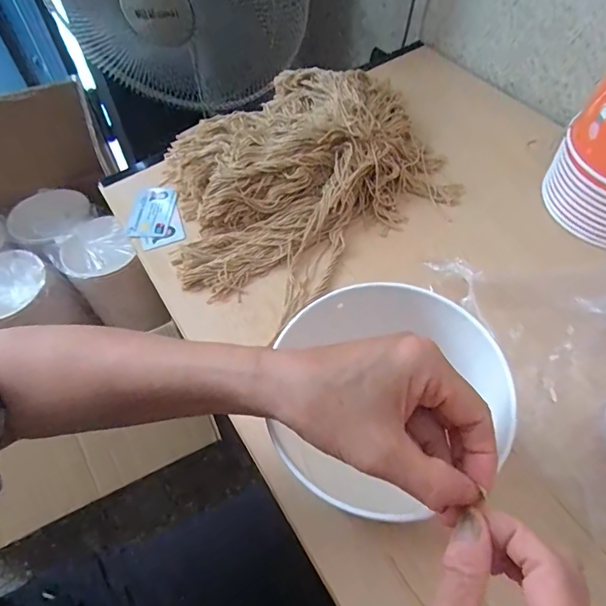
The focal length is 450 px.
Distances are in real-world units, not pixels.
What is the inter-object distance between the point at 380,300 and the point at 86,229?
0.828 m

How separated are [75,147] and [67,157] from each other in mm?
40

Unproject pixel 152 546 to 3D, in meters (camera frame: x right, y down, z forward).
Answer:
(-0.149, 0.240, 0.444)

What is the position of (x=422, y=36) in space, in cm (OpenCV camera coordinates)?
(21.0, -46.8, 79.2)

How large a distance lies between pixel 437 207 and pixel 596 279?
0.194 metres

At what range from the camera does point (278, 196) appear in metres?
0.555

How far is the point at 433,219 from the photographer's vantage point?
0.559 m

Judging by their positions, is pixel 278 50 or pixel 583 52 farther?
pixel 278 50

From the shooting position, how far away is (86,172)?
1.044 meters

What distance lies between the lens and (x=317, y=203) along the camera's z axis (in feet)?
1.819

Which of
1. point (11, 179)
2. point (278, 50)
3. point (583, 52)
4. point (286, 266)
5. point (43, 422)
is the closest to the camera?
point (43, 422)

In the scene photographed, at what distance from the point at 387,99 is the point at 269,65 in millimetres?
334

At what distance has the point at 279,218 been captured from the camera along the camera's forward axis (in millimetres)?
550

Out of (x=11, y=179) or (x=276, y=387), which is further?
(x=11, y=179)

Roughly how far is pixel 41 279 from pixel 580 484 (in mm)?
947

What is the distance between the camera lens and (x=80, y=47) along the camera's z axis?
899mm

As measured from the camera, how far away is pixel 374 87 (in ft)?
2.053

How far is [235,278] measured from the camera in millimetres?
518

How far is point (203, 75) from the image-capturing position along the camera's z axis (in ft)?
2.913

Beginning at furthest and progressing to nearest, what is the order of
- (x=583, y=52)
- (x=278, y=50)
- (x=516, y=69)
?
(x=278, y=50) > (x=516, y=69) > (x=583, y=52)

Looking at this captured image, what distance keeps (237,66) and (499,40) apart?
465 mm

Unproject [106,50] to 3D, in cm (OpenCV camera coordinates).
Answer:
(-37.6, -48.2, 86.0)

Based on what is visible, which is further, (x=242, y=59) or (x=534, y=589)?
(x=242, y=59)
